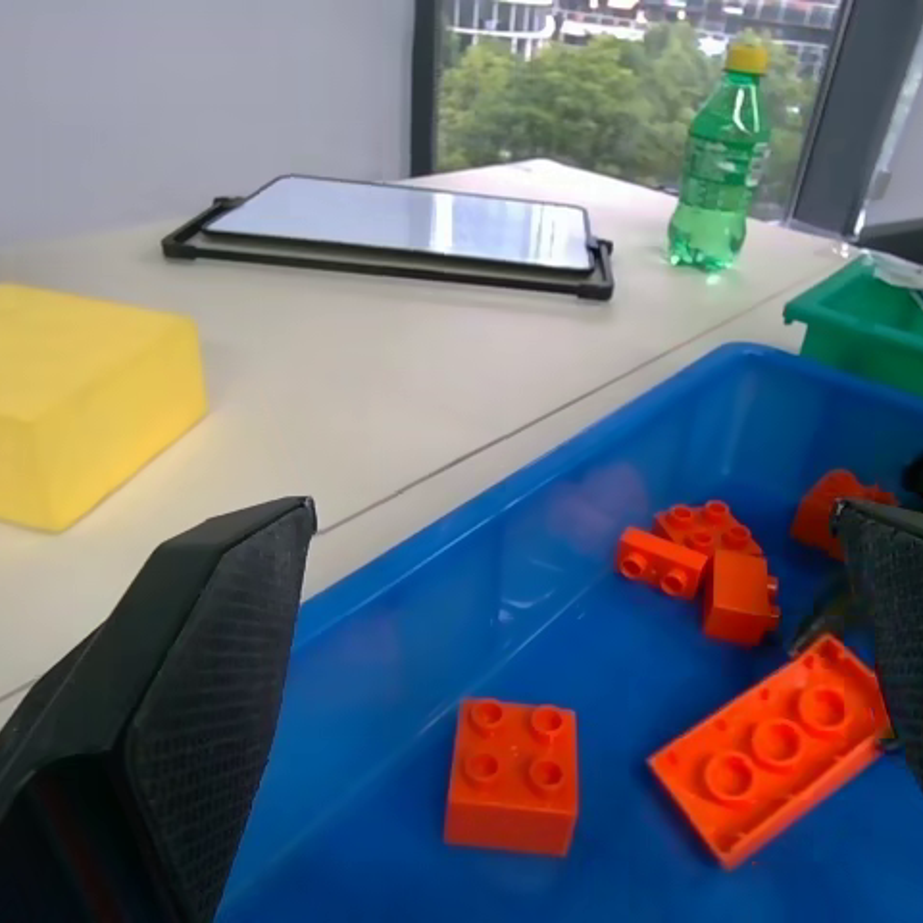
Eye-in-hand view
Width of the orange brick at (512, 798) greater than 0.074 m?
no
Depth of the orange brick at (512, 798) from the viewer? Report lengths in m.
0.178 m
